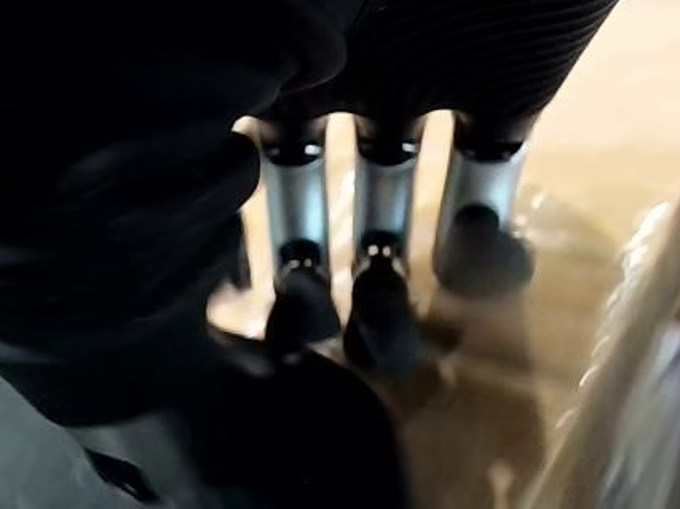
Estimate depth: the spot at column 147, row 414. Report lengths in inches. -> 2.9 in
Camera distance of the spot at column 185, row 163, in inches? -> 2.4 in
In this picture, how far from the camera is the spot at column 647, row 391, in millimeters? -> 170 mm
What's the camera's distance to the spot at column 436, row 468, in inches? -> 3.9 in
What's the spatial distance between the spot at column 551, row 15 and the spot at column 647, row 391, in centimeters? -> 14.6 cm
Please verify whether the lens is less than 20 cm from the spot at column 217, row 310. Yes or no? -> yes
